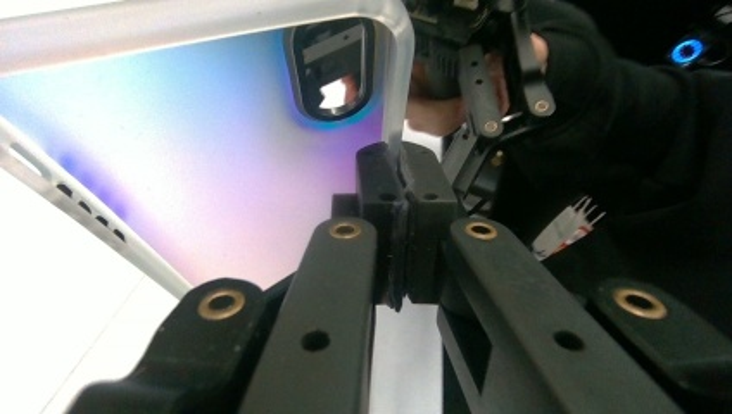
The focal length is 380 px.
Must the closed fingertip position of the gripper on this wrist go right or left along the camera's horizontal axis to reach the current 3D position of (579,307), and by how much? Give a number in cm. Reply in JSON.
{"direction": "right", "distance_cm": 2.9}

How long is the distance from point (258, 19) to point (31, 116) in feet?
0.214

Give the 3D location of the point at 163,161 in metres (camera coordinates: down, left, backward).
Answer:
(-0.015, 0.066, -0.121)

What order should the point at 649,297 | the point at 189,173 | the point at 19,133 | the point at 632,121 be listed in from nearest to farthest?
the point at 649,297 < the point at 19,133 < the point at 189,173 < the point at 632,121

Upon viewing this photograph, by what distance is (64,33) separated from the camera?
0.075 m

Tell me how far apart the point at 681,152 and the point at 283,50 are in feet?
1.015

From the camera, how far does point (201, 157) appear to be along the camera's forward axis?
12.6 centimetres

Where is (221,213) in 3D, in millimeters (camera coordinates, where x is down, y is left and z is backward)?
(2, 60, -155)

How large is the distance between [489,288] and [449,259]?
1.7 cm

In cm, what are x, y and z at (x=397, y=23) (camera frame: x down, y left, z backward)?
(-4.4, -0.8, -9.0)

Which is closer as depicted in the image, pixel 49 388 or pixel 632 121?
pixel 49 388

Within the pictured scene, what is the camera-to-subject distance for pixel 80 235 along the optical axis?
233mm

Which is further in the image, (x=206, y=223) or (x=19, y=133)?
(x=206, y=223)

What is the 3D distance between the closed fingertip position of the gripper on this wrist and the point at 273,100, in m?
0.045

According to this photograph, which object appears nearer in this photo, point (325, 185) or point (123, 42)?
point (123, 42)

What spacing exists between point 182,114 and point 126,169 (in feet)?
0.092

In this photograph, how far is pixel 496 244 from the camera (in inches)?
2.97

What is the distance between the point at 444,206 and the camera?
0.284ft

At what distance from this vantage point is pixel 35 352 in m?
0.185

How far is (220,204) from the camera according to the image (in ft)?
0.493

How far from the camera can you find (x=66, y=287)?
0.210m

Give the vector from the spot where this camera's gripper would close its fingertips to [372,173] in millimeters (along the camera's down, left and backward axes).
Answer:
(-5, 3, 6)

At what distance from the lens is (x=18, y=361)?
0.593 ft

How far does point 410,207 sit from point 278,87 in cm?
5.7

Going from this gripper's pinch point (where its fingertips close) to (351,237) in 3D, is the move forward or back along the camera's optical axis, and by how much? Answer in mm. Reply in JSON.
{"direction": "back", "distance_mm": 29}

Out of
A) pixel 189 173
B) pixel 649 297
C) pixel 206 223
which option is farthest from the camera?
pixel 206 223

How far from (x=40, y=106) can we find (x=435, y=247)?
0.105 metres
